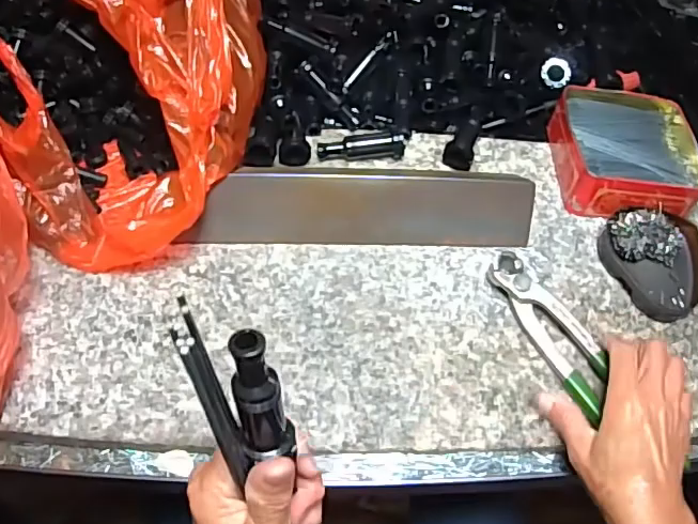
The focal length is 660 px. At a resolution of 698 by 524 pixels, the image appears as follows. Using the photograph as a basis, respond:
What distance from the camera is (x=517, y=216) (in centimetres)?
47.6

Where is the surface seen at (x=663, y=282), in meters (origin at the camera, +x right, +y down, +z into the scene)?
(0.248, 0.015, 0.476)

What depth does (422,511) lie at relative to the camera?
1.989 ft

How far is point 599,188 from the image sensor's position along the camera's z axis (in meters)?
0.49

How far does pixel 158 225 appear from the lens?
0.41 meters

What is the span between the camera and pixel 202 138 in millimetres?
418

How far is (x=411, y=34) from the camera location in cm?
54.3

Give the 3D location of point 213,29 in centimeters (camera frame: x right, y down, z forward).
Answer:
(-9.0, -15.6, 41.5)

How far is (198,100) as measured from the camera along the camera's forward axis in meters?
0.41

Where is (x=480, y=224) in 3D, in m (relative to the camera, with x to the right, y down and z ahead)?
(0.096, -0.027, 0.475)

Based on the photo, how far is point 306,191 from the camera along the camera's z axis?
460 mm

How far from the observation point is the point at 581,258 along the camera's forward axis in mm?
486
